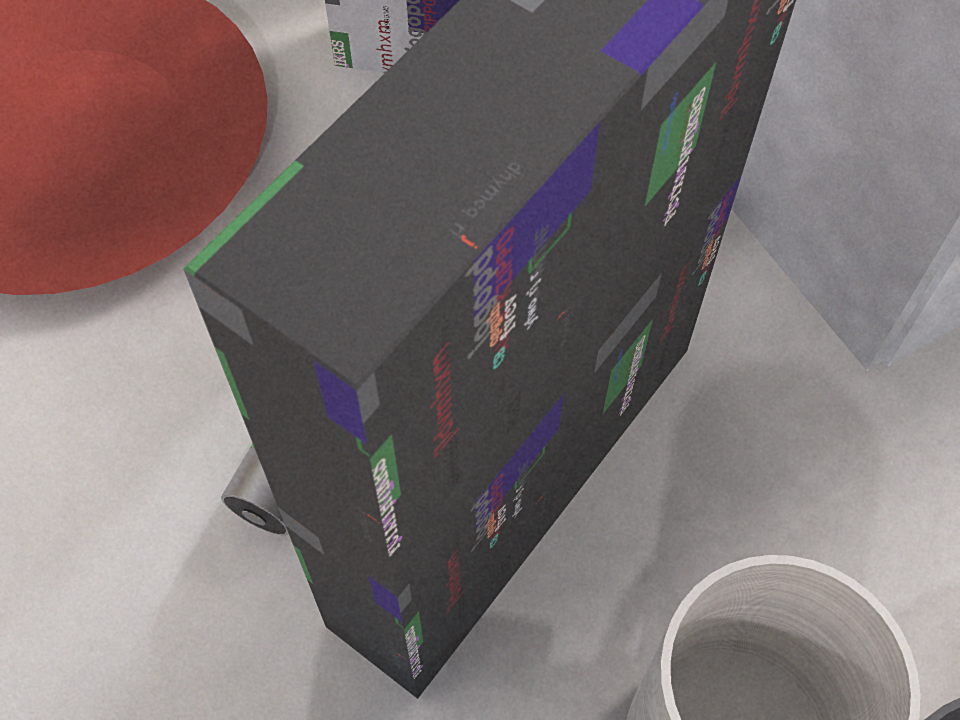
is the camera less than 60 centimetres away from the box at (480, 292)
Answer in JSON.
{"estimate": true}
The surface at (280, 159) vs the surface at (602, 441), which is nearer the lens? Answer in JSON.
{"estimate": "surface at (602, 441)"}
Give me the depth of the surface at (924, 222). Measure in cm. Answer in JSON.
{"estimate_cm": 48.4}
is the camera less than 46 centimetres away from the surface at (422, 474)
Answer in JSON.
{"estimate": true}
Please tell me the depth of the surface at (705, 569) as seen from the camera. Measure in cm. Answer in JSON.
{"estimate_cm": 52.9}
